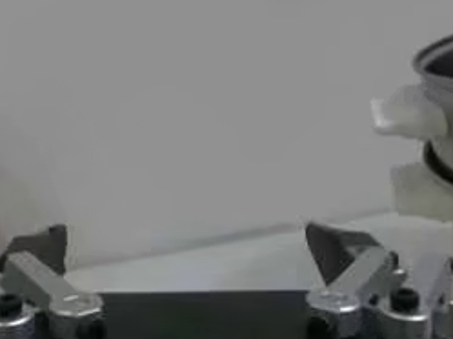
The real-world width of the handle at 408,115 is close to 48mm.
